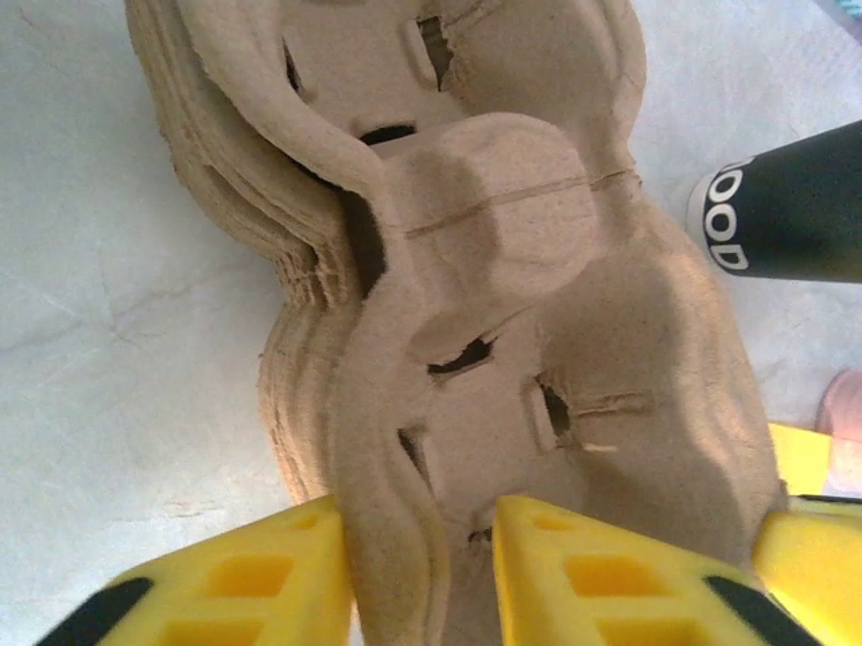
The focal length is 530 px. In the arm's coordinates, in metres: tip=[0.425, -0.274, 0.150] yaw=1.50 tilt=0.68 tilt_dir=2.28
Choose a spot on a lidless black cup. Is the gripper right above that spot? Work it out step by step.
Lidless black cup: pixel (776, 214)
Going straight down, the gripper lands at: (261, 420)
Gap right in the picture ≈ 0.232 m
Gap up in the picture ≈ 0.089 m
Picture right, in the arm's axes = (cos(yaw), sin(yaw)) = (cos(1.50), sin(1.50)) = (0.071, 0.997)
Picture up, in the arm's axes = (-sin(yaw), cos(yaw)) = (-0.997, 0.071)
Move = gap right × picture right + gap up × picture up = 0.232 × (0.071, 0.997) + 0.089 × (-0.997, 0.071) = (-0.072, 0.238) m
New position = tip + move = (0.425, -0.274) + (-0.072, 0.238) = (0.353, -0.036) m
Length of the move = √((-0.072)² + 0.238²) = 0.249 m
Lined up (within 0.02 m)? 0.249 ≥ 0.02, so no
